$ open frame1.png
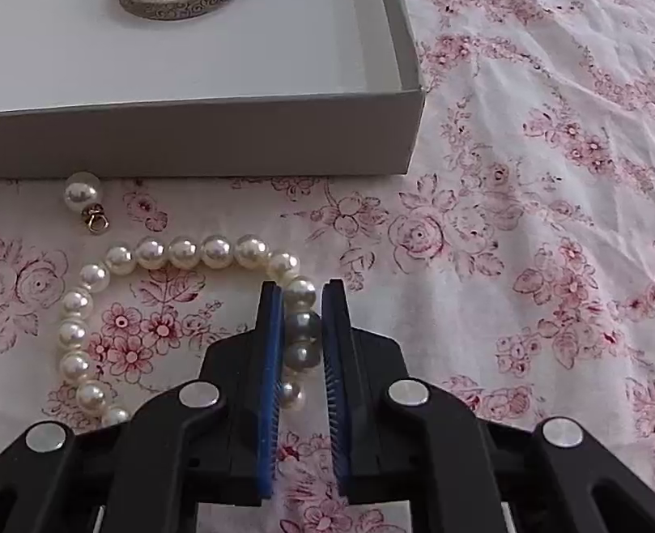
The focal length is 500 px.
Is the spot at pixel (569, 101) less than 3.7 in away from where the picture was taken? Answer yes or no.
No
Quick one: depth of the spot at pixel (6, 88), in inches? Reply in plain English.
It's roughly 6.7 in from the lens.
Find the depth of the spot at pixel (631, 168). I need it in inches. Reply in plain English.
That's 6.3 in.
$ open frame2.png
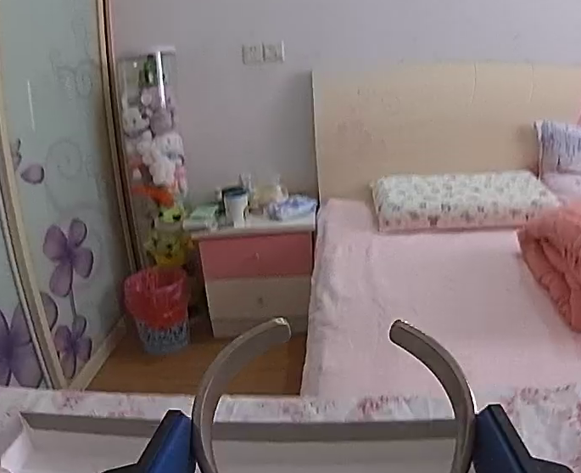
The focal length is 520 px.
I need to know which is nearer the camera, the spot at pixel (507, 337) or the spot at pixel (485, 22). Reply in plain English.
The spot at pixel (507, 337) sits closer.
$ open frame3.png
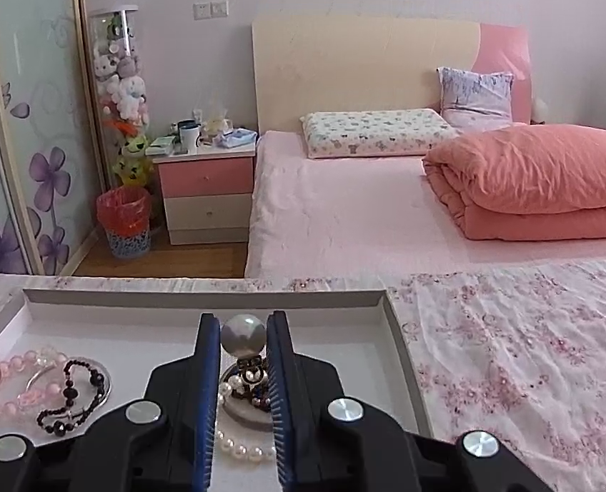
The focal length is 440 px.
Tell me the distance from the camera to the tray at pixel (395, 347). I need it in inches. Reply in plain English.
Depth: 12.2 in.
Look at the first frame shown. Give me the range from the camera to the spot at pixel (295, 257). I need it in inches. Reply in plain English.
About 5.5 in.
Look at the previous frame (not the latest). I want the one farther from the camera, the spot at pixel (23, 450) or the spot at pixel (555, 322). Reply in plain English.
That would be the spot at pixel (555, 322).
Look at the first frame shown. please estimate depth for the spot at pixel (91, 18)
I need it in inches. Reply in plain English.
Roughly 7.7 in from the viewpoint.
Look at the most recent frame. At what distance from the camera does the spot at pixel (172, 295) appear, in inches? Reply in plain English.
Depth: 13.9 in.
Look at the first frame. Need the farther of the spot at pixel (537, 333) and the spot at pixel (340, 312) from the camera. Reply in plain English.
The spot at pixel (537, 333) is the farther one.
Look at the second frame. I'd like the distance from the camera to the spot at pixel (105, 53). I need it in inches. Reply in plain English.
I'd estimate 83.3 in.
